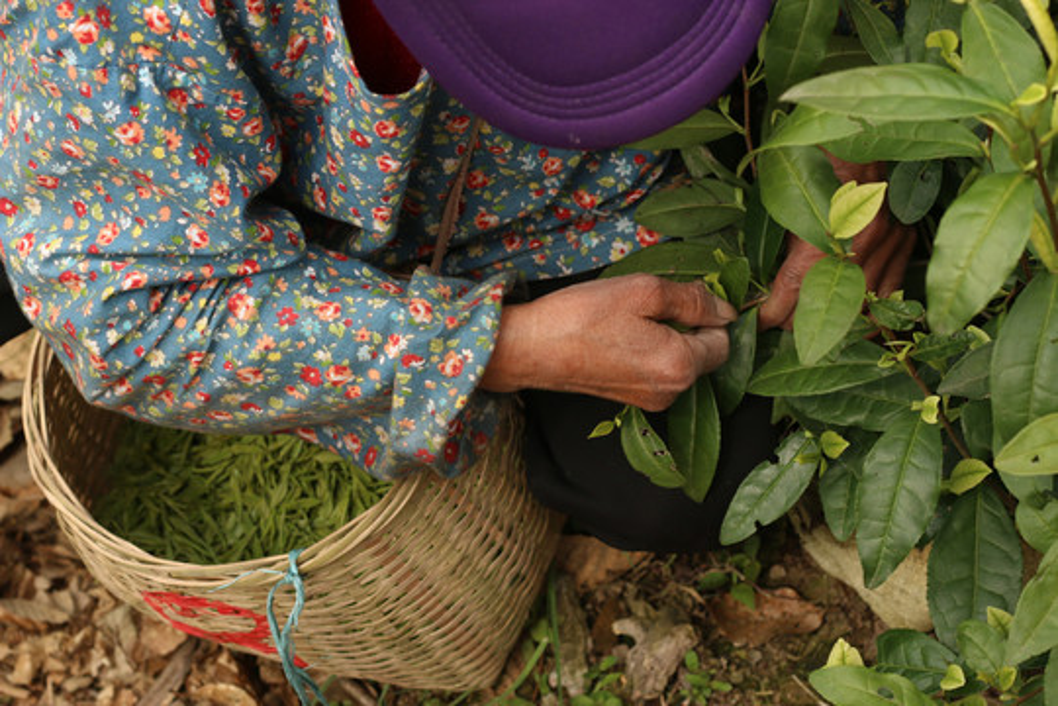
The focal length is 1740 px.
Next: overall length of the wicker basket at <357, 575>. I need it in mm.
335 mm
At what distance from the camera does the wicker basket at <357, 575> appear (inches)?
43.1 in
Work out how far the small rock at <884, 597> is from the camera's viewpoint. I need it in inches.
47.0 in
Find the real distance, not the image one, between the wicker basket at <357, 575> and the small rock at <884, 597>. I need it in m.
0.366 m
